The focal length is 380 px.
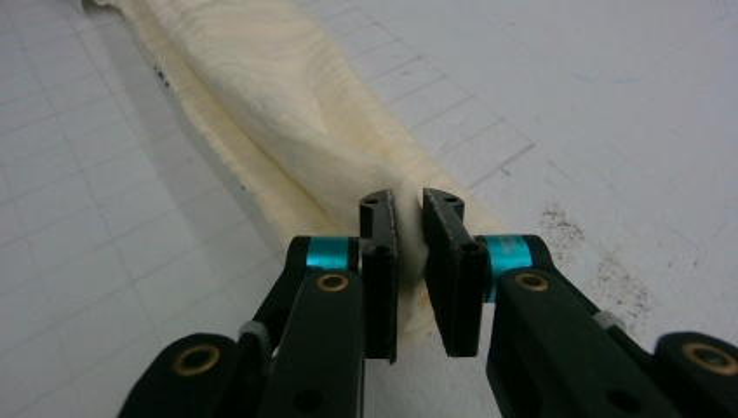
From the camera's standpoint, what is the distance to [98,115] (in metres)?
0.168

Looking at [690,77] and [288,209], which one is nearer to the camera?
[288,209]

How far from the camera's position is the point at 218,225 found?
0.461ft

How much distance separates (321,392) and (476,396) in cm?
8.4

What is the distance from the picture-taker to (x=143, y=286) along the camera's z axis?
0.126 m

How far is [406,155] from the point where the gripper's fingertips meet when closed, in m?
0.052

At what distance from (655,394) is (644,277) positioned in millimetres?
116

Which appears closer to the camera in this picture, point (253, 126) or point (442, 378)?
point (442, 378)

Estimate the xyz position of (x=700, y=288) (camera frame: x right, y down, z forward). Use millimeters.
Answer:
(122, 29, 138)

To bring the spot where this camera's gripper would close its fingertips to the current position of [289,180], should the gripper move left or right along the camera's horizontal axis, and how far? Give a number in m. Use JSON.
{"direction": "left", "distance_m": 0.039}

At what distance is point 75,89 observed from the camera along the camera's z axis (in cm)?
17.7

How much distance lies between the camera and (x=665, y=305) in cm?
13.3

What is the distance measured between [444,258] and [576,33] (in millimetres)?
218

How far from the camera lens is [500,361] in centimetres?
7.0

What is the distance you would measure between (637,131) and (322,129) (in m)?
0.152

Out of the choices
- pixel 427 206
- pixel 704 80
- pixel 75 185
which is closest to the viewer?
pixel 427 206

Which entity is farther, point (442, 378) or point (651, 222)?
point (651, 222)

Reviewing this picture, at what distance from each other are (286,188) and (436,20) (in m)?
0.156

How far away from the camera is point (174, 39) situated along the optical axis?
17.6 centimetres

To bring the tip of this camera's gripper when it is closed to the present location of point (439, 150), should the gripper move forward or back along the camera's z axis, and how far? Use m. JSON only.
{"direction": "forward", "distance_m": 0.056}

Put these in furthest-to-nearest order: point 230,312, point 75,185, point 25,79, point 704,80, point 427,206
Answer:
1. point 704,80
2. point 25,79
3. point 75,185
4. point 230,312
5. point 427,206

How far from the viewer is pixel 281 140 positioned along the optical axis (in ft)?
0.449

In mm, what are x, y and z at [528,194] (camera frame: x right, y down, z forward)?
(66, -6, 157)

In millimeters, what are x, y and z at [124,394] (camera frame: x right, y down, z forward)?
(-70, 54, 108)

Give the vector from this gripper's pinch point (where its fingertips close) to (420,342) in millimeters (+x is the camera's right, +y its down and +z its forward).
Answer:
(7, 34, 3)

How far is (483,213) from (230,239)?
0.318ft

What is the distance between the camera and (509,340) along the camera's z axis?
0.213 feet
